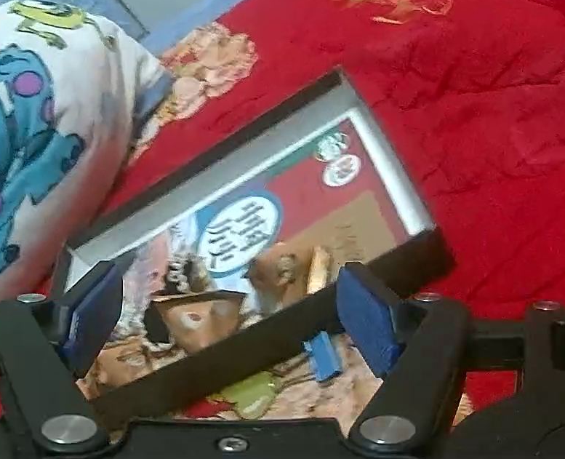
Q1. Calculate the distance from the spot at (524, 129) to the spot at (477, 11).
Options: 9.3 cm | 14.9 cm | 24.0 cm | 38.5 cm
A1. 14.9 cm

Q2. What distance is the spot at (561, 236) from the camera at?
Options: 25.5 cm | 40.6 cm
A2. 25.5 cm

Q3. Distance of the spot at (422, 457) from the lens?
Options: 5.7 cm | 10.3 cm
A3. 5.7 cm

Q4. So is the spot at (477, 11) further from the camera than 21 cm, would you say?
Options: No | Yes
A4. Yes

